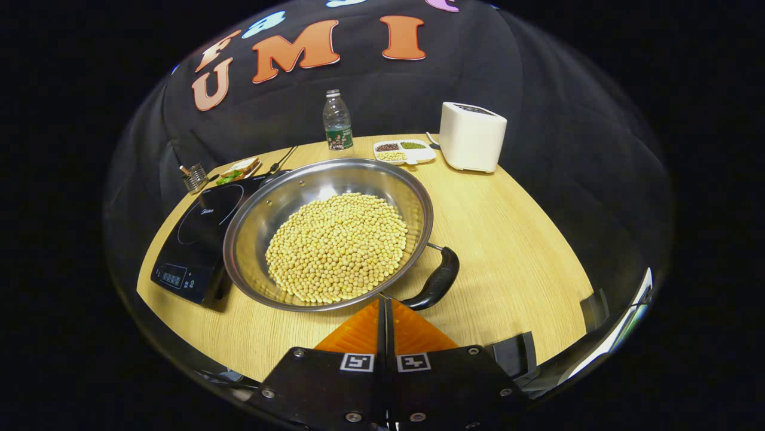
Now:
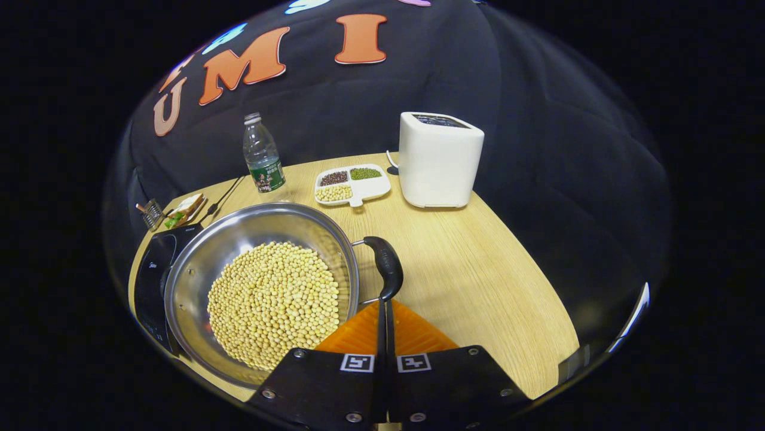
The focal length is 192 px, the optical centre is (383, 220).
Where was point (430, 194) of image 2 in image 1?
[466, 161]
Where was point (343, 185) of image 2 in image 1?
[397, 151]
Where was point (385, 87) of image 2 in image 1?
[425, 80]
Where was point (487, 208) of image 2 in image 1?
[510, 177]
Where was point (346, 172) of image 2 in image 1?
[397, 144]
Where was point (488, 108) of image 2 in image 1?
[512, 104]
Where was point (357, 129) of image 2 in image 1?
[401, 113]
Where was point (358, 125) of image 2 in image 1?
[402, 110]
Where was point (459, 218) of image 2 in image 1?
[489, 180]
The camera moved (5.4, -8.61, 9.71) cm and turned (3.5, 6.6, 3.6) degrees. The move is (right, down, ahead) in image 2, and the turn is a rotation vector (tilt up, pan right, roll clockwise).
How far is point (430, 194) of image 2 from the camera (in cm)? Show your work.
Same point in image 1: (466, 161)
Lens distortion: too large to triangulate
Depth by eye ≈ 30.2 cm
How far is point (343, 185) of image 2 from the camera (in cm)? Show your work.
Same point in image 1: (397, 151)
Lens distortion: too large to triangulate
Depth by eye ≈ 37.3 cm
